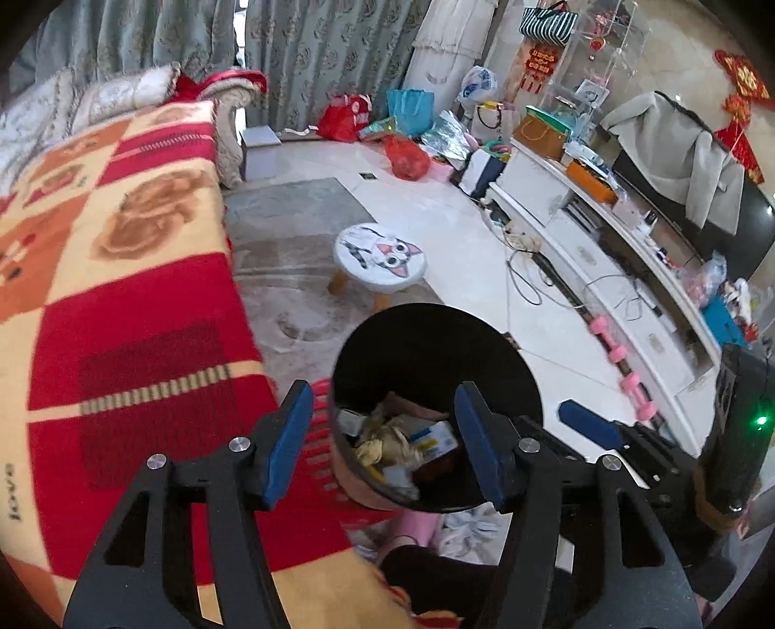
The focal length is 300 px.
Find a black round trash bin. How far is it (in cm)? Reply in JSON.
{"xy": [436, 349], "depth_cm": 33.9}
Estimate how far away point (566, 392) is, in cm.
90.4
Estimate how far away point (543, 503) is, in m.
0.053
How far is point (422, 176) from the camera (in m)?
1.610
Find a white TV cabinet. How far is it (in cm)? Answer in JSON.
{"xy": [606, 271], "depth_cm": 109.1}
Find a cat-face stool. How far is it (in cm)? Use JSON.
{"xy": [380, 257], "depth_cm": 81.3}
